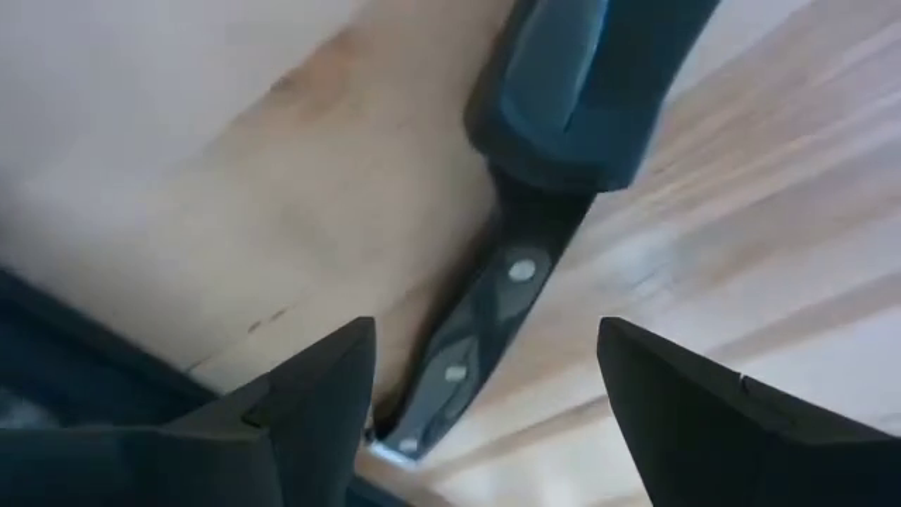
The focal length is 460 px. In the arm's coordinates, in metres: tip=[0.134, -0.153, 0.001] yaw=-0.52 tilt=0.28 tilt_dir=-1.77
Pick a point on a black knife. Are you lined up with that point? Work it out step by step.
Black knife: pixel (479, 331)
Spot straight below the gripper: (489, 309)
Gap right in the picture ≈ -0.002 m
Gap up in the picture ≈ -0.008 m
Picture right, in the arm's axes = (cos(yaw), sin(yaw)) = (cos(-0.52), sin(-0.52)) = (0.868, -0.497)
Picture up, in the arm's axes = (-sin(yaw), cos(yaw)) = (0.497, 0.868)
Move = gap right * picture right + gap up * picture up = -0.002 * (0.868, -0.497) + (-0.008) * (0.497, 0.868) = (-0.006, -0.006) m
Goal = tip + move = (0.134, -0.153) + (-0.006, -0.006) = (0.128, -0.159) m
Length of the move = sqrt((-0.006)^2 + (-0.006)^2) = 0.008 m
Lined up (within 0.02 m)? 0.008 < 0.02, so yes
